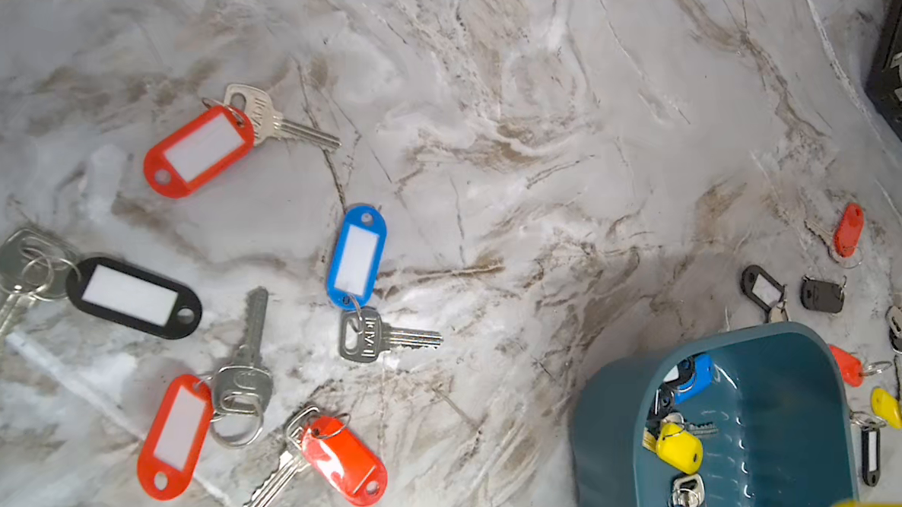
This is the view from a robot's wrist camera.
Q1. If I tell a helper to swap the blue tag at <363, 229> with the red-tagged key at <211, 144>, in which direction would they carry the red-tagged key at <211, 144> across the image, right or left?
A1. Right.

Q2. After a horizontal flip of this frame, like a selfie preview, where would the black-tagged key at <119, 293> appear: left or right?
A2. Right.

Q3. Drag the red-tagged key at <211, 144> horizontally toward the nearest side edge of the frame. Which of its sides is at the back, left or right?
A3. Right.

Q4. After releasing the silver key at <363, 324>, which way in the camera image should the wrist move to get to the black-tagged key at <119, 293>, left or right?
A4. Left.

